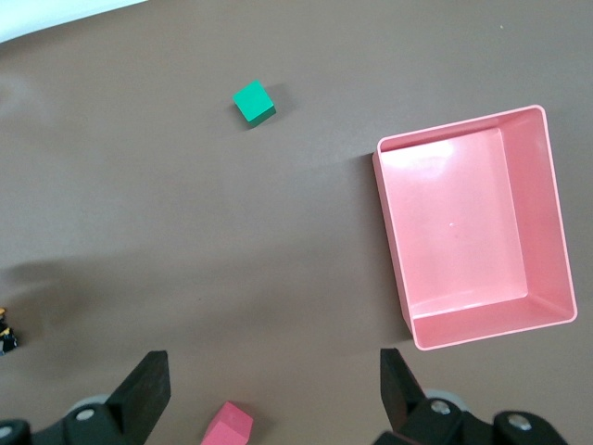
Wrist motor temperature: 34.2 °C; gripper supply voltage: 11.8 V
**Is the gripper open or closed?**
The gripper is open.

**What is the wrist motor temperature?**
34.2 °C

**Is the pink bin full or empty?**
The pink bin is empty.

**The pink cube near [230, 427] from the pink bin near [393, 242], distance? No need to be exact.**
roughly 40 cm

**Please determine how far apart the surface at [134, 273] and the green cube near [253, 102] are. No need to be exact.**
roughly 36 cm

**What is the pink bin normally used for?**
Holding or storing small items

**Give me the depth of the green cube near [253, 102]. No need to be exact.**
roughly 56 cm

